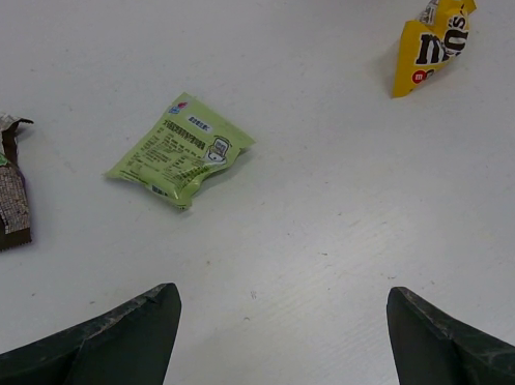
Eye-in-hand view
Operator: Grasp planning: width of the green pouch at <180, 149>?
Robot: The estimated width of the green pouch at <180, 149> is 8.9 cm.
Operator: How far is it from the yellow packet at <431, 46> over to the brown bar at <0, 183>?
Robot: The estimated distance from the brown bar at <0, 183> to the yellow packet at <431, 46> is 37.6 cm.
